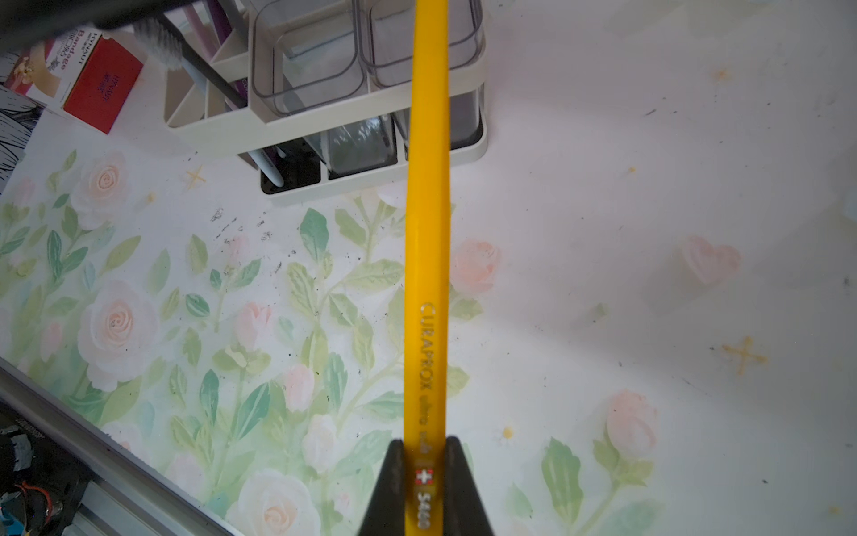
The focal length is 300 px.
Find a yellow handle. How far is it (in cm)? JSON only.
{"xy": [421, 386], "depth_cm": 7.6}
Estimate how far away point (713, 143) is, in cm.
24.2
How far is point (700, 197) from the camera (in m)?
0.24
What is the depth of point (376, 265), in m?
0.28
